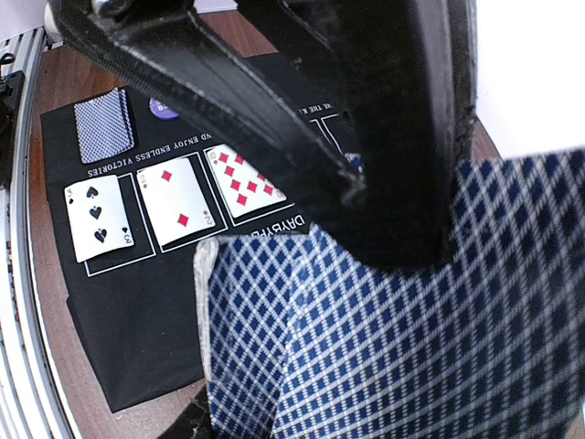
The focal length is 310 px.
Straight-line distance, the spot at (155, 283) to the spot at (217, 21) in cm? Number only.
39.9
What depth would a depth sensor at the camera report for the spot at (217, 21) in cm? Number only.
41.2
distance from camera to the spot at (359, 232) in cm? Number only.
4.8
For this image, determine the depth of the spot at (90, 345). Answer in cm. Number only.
22.0
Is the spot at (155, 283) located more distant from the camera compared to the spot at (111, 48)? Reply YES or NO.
YES.
